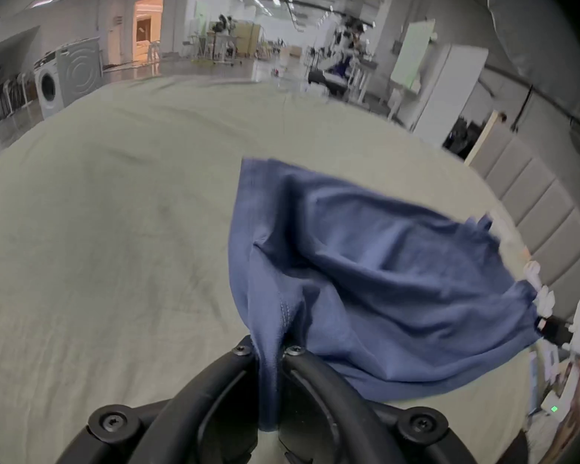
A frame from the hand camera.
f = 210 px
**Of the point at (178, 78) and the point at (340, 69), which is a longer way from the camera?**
The point at (340, 69)

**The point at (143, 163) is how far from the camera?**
0.238 m

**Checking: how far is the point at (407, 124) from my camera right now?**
3.079 m

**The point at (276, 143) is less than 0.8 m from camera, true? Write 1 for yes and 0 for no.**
1

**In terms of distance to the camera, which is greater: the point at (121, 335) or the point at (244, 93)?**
The point at (244, 93)

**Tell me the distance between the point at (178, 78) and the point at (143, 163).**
0.676 m

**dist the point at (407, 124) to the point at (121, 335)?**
4.189 m

